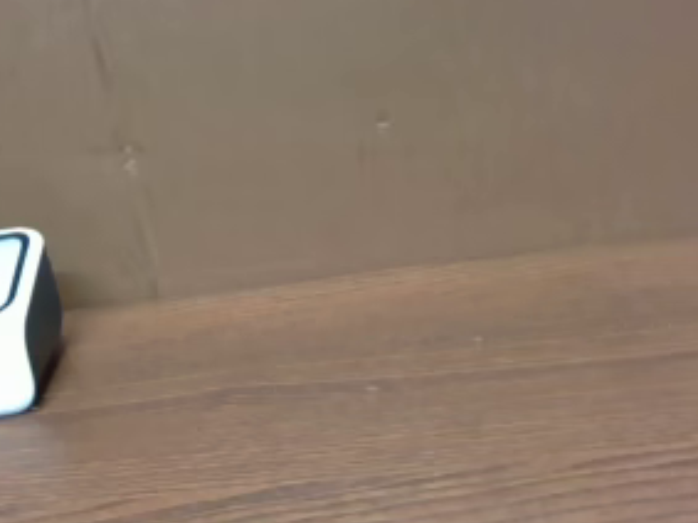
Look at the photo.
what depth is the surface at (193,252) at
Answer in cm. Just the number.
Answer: 63.7
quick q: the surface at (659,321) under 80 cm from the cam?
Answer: Yes
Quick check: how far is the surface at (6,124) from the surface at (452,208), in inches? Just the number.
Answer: 13.7
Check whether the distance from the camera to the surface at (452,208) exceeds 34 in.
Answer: No
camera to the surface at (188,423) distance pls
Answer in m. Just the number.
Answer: 0.470
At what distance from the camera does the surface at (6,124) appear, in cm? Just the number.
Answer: 59.3
